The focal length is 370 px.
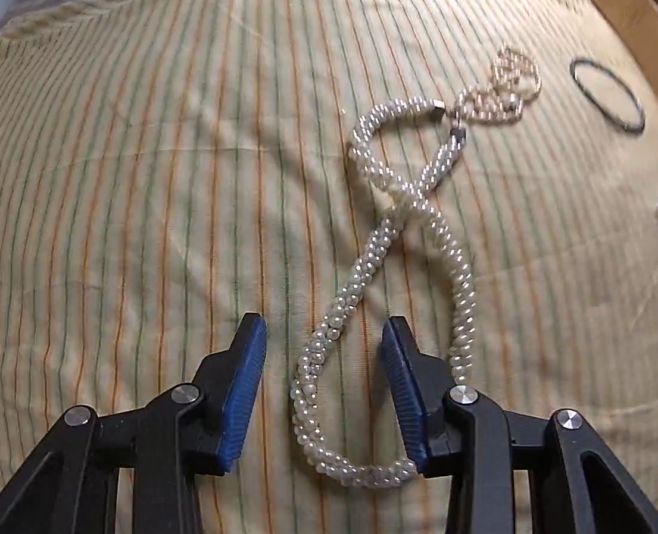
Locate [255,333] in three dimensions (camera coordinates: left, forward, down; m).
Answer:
(0.022, 0.109, 0.021)

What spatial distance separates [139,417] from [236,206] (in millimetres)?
90

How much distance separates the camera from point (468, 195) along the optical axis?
14.9 centimetres

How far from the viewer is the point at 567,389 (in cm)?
12.6

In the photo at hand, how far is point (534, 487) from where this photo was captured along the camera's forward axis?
0.220ft

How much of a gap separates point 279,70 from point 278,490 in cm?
18.5

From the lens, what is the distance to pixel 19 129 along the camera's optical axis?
143 mm

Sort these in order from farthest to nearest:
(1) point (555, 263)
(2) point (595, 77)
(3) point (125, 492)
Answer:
1. (2) point (595, 77)
2. (1) point (555, 263)
3. (3) point (125, 492)

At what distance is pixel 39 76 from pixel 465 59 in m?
0.271

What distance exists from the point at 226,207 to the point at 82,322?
3.02 inches

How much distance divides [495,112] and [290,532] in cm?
21.0

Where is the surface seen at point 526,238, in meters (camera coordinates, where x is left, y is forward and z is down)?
(-0.087, 0.145, -0.011)

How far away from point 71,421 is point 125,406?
0.056 meters

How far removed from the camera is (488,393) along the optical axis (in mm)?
126

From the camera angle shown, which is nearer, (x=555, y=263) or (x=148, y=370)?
(x=148, y=370)

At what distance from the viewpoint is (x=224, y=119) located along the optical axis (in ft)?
0.501

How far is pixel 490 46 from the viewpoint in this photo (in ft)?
0.611

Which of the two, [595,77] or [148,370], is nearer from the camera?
[148,370]

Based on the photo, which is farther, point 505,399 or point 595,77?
point 595,77

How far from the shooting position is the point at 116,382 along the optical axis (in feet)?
0.381

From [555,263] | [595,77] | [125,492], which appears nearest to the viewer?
[125,492]

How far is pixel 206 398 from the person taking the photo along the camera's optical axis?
7.9 centimetres

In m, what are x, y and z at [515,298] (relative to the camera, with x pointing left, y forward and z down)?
(-0.076, 0.137, 0.014)
